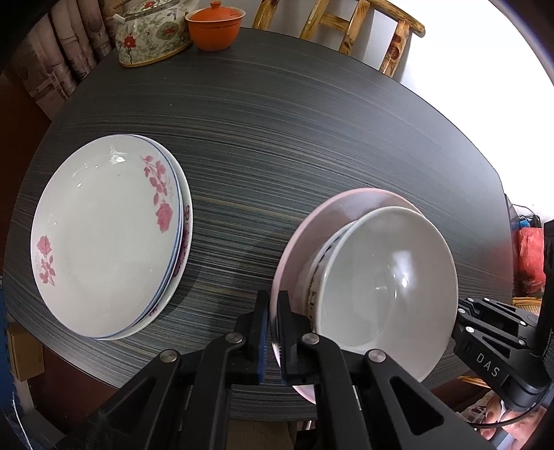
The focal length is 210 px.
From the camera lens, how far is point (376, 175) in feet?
0.76

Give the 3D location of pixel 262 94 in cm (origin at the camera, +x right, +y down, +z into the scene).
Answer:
(-1.3, -17.9, 22.1)

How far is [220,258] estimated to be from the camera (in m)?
0.18

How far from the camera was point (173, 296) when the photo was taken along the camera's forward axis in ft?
0.53

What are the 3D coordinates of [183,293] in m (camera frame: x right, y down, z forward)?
(-0.076, 0.047, 0.165)

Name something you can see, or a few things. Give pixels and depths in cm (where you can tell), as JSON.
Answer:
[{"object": "pink plate", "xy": [346, 200], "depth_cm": 12.5}, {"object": "wooden chair", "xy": [354, 27]}, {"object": "dark striped round table", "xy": [311, 121], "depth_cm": 22.6}, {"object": "lidded orange cup", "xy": [215, 27]}, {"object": "flowered teapot", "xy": [149, 35]}]

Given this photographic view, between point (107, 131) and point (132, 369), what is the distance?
0.26m

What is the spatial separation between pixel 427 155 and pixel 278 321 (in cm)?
36.2

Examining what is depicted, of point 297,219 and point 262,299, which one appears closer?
point 262,299

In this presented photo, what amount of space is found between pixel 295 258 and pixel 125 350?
0.18m

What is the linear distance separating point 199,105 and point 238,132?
0.06 m

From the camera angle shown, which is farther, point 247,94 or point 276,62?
point 276,62

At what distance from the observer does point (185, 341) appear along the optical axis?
0.515 feet

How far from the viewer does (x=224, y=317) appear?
16.8 cm

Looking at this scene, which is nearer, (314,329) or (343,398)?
(343,398)

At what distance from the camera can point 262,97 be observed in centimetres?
22.0

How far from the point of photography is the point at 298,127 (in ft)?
0.72

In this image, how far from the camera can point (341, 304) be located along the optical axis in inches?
5.40
